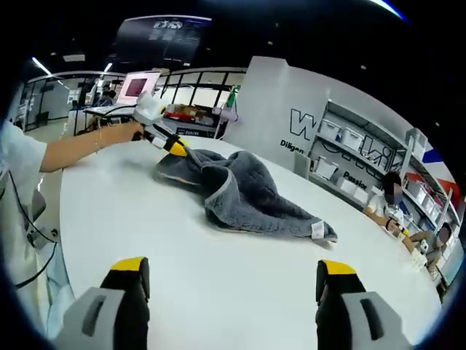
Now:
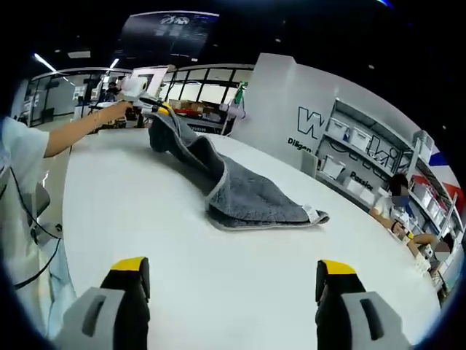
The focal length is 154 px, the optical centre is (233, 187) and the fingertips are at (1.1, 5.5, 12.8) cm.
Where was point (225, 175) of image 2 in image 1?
[226, 184]
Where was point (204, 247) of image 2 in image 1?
[205, 250]
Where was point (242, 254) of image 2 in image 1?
[241, 258]
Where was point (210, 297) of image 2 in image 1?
[210, 297]
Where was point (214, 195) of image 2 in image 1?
[211, 201]
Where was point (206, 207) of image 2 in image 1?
[204, 211]
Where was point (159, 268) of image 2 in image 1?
[158, 270]
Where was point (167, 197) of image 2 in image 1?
[167, 202]
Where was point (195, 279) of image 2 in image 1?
[196, 281]
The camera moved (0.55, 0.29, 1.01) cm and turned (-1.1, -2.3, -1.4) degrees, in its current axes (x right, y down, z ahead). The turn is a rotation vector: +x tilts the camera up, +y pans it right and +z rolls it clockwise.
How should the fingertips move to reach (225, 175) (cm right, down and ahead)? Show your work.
In image 1: (226, 184)
Lens distortion: small
Without the rotation = (226, 184) rotated by (1.1, 2.3, 1.4) degrees = (232, 181)
Parallax in x = 232 - 225 = 7 px, too small to triangulate
Estimated depth: about 29.3 cm
Right of the camera = (x - centre x) * depth / focal length = (225 - 233) * 29.3 / 154 = -1.5 cm
Down from the camera = (y - centre y) * depth / focal length = (175 - 187) * 29.3 / 154 = -2.3 cm
From the fingertips = (right, down, depth) - fingertips = (-1.5, -2.3, 29.3) - (1.1, 5.5, 12.8) = (-2.6, -7.8, 16.5) cm
Would the fingertips close on that exact spot? no
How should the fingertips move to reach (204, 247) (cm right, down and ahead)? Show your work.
In image 1: (205, 250)
Lens distortion: small
Without the rotation = (205, 250) rotated by (1.1, 2.3, 1.4) degrees = (210, 246)
Parallax in x = 210 - 204 = 6 px, too small to triangulate
Estimated depth: about 20.4 cm
Right of the camera: about -4.1 cm
Down from the camera: about 8.5 cm
From the fingertips = (right, down, depth) - fingertips = (-4.1, 8.5, 20.4) - (1.1, 5.5, 12.8) = (-5.2, 3.0, 7.6) cm
Would the fingertips close on that exact spot? no
